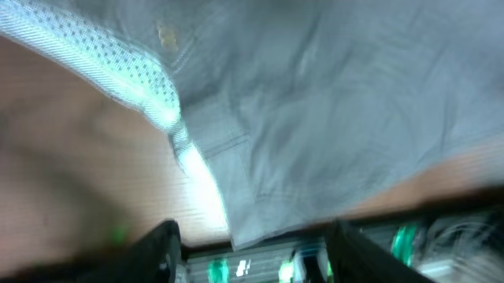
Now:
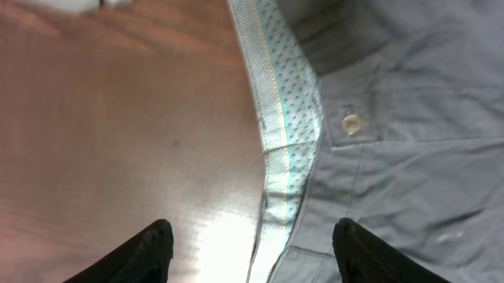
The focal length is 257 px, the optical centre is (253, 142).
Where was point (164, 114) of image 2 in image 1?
out of view
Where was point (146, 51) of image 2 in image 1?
out of view
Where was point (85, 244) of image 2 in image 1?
[21, 85]
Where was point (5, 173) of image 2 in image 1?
out of view
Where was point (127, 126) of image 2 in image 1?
out of view
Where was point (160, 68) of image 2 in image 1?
out of view
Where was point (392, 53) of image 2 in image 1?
out of view
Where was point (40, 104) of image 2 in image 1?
out of view
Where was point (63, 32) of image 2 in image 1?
out of view
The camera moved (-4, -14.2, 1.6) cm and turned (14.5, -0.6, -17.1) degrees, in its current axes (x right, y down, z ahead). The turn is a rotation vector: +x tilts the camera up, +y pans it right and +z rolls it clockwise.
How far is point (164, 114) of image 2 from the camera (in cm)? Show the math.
Match in image 1: out of view, so can't triangulate
Depth ≈ 21.1 cm
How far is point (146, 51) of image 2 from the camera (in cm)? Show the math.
Match in image 1: out of view, so can't triangulate
Depth ≈ 20.3 cm
